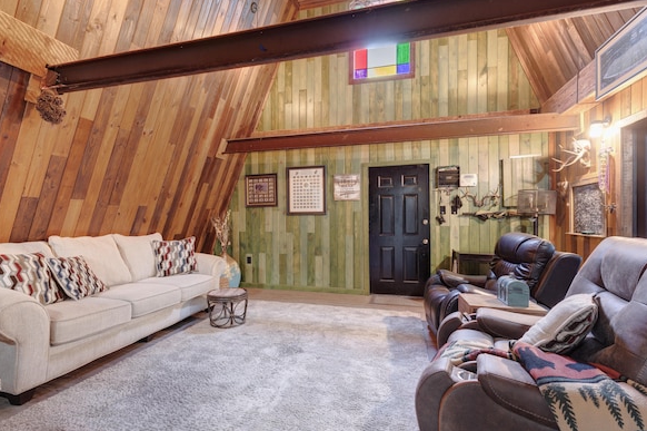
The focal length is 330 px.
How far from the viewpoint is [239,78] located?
13.9ft

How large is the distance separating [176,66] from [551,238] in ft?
15.6

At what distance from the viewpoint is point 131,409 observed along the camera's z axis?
75.3 inches

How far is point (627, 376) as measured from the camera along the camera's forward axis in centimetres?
119

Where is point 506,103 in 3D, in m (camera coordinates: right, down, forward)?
(2.53, -1.55, 4.64)

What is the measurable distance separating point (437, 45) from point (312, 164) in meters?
2.51

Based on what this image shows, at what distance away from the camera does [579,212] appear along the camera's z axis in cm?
372

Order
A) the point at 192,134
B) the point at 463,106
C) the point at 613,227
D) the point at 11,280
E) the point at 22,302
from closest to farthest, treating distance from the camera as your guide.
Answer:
the point at 22,302, the point at 11,280, the point at 613,227, the point at 192,134, the point at 463,106

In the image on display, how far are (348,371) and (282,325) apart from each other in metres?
1.22

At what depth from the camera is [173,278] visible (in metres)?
3.60

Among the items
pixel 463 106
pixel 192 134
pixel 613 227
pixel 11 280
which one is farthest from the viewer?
pixel 463 106

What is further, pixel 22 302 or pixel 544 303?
pixel 544 303

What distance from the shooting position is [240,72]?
421 centimetres

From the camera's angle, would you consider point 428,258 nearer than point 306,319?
No

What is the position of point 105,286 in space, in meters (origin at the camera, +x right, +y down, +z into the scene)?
(-2.05, 0.67, 3.00)

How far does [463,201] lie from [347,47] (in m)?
3.35

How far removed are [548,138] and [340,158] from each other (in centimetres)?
283

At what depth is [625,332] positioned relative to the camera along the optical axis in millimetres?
1295

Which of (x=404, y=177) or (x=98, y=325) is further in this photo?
(x=404, y=177)

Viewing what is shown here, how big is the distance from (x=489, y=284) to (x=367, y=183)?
2316mm

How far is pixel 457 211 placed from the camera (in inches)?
186

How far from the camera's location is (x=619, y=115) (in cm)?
302

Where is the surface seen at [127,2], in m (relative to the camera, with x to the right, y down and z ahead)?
(-1.58, -1.70, 2.63)
